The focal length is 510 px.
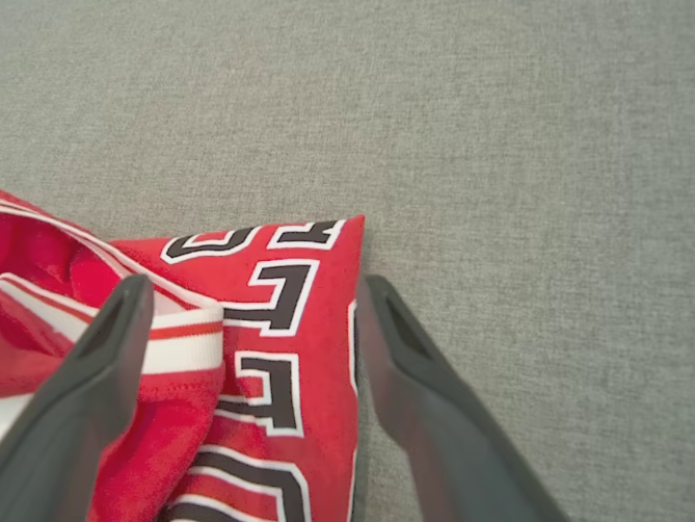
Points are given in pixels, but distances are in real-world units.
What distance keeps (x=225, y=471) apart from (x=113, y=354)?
8.0 cm

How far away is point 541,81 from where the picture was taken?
0.698 ft

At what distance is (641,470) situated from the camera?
0.536 ft

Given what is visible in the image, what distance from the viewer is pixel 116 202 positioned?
9.01 inches

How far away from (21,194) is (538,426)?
256 mm

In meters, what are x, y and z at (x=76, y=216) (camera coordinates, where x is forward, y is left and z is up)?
(0.231, 0.132, 0.021)

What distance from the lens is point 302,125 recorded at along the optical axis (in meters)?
0.226

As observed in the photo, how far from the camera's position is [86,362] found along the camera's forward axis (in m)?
0.075

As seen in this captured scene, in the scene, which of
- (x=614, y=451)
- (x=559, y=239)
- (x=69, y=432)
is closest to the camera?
(x=69, y=432)

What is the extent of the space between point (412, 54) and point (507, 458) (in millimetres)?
194

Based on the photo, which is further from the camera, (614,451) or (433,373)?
(614,451)

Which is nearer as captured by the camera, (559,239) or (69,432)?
(69,432)

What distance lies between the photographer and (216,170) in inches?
8.84

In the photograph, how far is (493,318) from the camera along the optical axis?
18.3cm

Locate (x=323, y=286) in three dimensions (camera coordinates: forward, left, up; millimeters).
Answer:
(171, 8, -8)

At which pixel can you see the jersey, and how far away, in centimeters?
[276, 374], 15.8 centimeters

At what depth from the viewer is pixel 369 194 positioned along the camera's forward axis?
0.207 m
